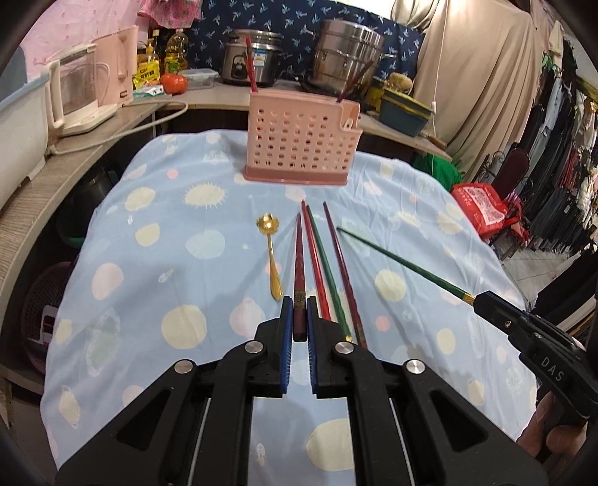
The distance of the rice cooker at <258, 56> from the red bag at <482, 206> is about one thousand two hundred seven millimetres.
The distance of the steel pot at <348, 52> from the gold spoon at <271, 258> is about eight hundred twenty-six millimetres.
The distance of the blue basin at <406, 108> from the blue spotted cloth at <150, 232> is about eight hundred fifty-three millimetres.
